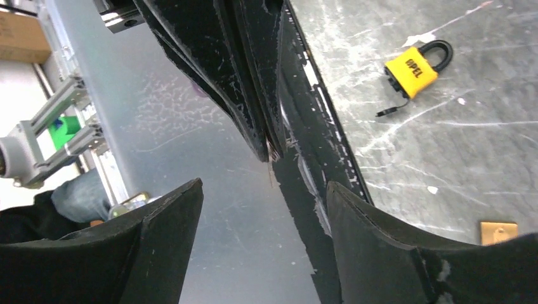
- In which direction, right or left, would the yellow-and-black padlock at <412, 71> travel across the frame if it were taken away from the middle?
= right
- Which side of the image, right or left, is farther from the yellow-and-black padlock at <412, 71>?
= left
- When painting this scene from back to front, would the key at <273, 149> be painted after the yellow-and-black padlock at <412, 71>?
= yes
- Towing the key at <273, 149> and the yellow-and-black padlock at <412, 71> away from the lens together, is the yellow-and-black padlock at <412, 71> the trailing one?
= no
